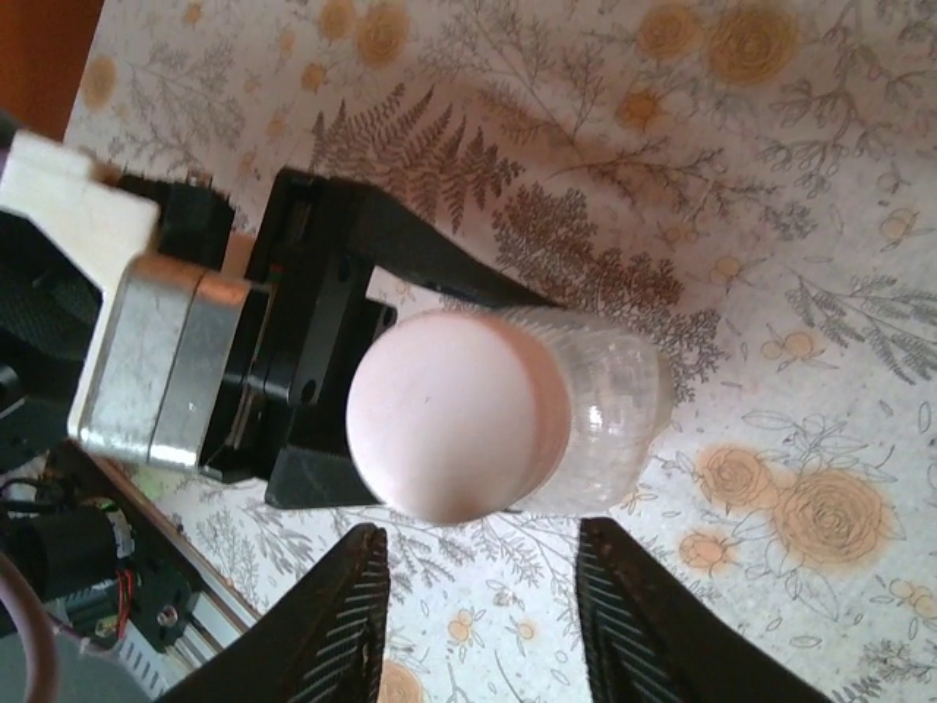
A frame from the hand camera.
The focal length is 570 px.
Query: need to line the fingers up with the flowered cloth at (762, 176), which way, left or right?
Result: Right.
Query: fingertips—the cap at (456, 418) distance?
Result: 22 millimetres.
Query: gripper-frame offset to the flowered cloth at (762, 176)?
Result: Right: 132 millimetres, up: 28 millimetres and forward: 201 millimetres.
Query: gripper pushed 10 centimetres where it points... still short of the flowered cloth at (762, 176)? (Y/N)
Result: Y.
